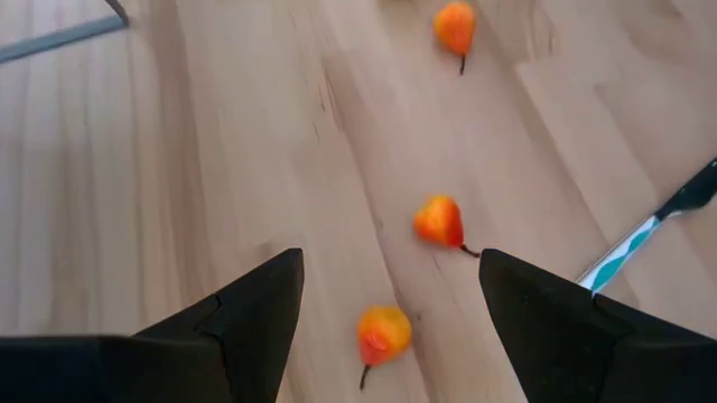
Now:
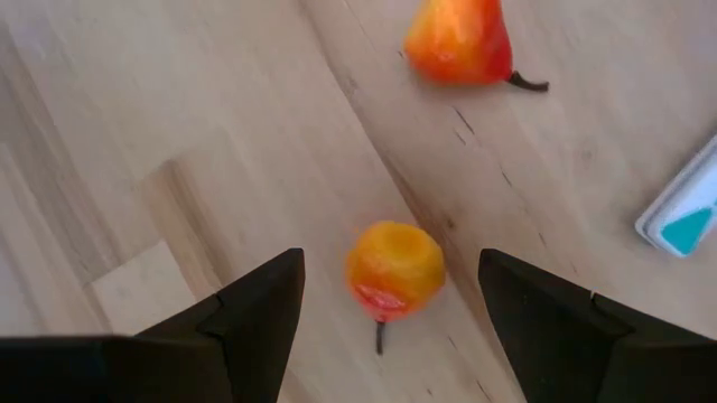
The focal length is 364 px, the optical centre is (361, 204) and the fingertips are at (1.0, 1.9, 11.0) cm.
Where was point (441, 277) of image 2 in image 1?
[409, 342]
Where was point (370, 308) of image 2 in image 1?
[366, 352]
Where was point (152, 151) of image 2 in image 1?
[258, 231]
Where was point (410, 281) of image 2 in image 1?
[393, 336]
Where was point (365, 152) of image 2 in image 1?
[380, 266]
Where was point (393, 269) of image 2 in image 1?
[386, 326]
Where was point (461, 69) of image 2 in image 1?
[437, 236]
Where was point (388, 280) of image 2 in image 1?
[382, 332]
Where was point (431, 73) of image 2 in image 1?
[422, 234]
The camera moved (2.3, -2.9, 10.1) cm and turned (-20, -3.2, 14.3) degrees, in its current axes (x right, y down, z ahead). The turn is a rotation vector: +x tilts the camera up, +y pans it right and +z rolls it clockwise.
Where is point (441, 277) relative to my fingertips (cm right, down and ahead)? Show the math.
In image 1: (409, 342)
Lens distortion: small
Without the rotation = (409, 342) rotated by (20, 3.2, -14.3) degrees = (442, 193)
Shift in y = 193 - 277 = -84 px
Pixels from centre = 193 - 204 = -11 px
Depth = (focal length * move down - pixels from centre * move ahead) / shift = (364 * (-2.9) - (-11) * 10.1) / (-84) = (-1055.6 - (-111.1)) / (-84) = -944.5 / (-84) = 11.2 cm
Right of the camera = (x - centre x) * depth / focal length = (441 - 361) * 11.2 / 364 = 2.5 cm
Down from the camera = (y - centre y) * depth / focal length = (277 - 204) * 11.2 / 364 = 2.2 cm
Offset = (right, down, depth) - fingertips = (2.5, 2.2, 11.2) - (1.0, 1.9, 11.0) = (1.5, 0.3, 0.2) cm
Between the fingers? yes
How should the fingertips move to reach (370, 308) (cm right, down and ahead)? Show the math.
In image 1: (366, 352)
Lens distortion: small
Without the rotation = (366, 352) rotated by (20, 3.2, -14.3) degrees = (404, 211)
Shift in y = 211 - 308 = -97 px
Pixels from centre = 211 - 204 = 7 px
Depth = (focal length * move down - pixels from centre * move ahead) / shift = (364 * (-2.9) - 7 * 10.1) / (-97) = (-1055.6 - 70.7) / (-97) = -1126.3 / (-97) = 11.6 cm
Right of the camera = (x - centre x) * depth / focal length = (370 - 361) * 11.6 / 364 = 0.3 cm
Down from the camera = (y - centre y) * depth / focal length = (308 - 204) * 11.6 / 364 = 3.3 cm
Offset = (right, down, depth) - fingertips = (0.3, 3.3, 11.6) - (1.0, 1.9, 11.0) = (-0.7, 1.4, 0.6) cm
Between the fingers? maybe
